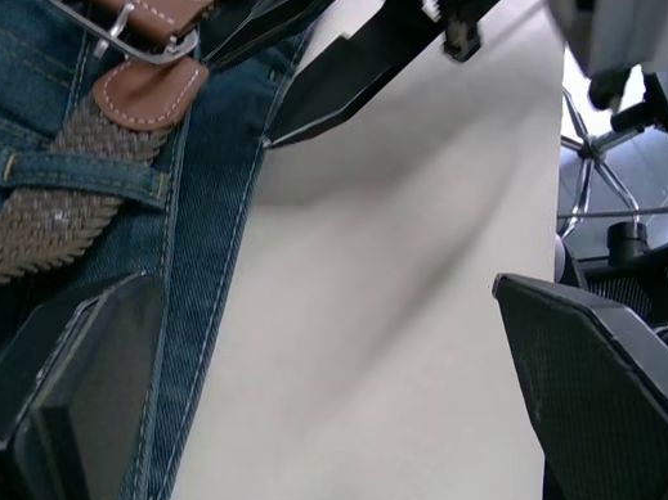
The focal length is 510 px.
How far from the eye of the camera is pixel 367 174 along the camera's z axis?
0.749ft

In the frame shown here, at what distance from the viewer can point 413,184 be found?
0.239 metres

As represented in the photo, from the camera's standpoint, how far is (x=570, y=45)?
0.446 feet

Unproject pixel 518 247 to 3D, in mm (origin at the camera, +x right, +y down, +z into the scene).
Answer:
(90, -1, 255)

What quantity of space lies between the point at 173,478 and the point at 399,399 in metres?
0.092

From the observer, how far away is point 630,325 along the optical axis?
0.073m

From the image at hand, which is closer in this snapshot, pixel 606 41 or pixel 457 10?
pixel 606 41

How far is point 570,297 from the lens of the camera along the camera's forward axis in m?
0.081

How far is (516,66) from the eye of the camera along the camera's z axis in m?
0.304

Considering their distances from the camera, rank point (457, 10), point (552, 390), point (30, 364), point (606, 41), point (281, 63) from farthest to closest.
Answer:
point (281, 63)
point (457, 10)
point (606, 41)
point (552, 390)
point (30, 364)

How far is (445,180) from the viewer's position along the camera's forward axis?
0.249 meters

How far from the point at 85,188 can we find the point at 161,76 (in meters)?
0.045

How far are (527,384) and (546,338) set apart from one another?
1.3cm

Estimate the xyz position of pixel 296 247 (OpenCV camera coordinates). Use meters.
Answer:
(-0.015, -0.001, 0.198)

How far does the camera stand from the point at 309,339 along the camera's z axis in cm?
18.8

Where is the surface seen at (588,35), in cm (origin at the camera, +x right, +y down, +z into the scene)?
(6.2, -5.2, 12.7)

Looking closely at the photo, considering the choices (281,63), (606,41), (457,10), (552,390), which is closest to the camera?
(552,390)

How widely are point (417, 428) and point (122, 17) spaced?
17.6 centimetres

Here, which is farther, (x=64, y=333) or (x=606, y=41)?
(x=606, y=41)

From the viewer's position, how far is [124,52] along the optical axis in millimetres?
156

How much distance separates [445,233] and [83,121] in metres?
0.158

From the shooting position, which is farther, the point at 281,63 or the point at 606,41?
the point at 281,63
